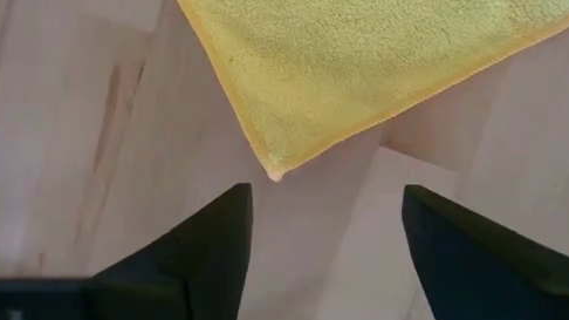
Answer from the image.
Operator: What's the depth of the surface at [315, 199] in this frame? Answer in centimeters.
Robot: I'd estimate 20.7 centimeters.
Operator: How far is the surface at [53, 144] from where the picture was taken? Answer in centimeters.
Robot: Maybe 22.4 centimeters.
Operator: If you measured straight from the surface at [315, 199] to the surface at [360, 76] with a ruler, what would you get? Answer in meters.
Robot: Looks like 0.069 meters.
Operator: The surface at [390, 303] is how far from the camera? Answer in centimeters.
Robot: Depth: 20.7 centimeters.
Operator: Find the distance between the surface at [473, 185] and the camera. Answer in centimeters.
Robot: Looks like 19.6 centimeters.
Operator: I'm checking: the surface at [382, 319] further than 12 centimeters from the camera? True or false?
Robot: true
